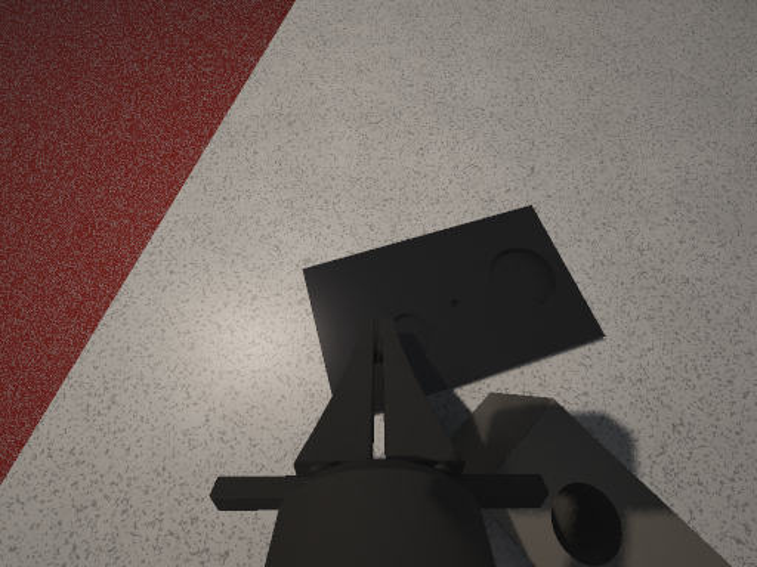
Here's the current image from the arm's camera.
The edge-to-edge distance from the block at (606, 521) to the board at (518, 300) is 1.0 centimetres.
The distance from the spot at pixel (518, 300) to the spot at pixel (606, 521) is 11.8 centimetres.
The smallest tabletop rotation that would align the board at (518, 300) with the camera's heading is 74 deg.
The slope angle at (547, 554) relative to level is 0 deg.
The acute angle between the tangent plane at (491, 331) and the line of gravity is 90 deg.
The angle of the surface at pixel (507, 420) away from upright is 0 deg.
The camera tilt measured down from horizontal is 71 deg.
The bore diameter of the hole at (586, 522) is 2.4 centimetres.
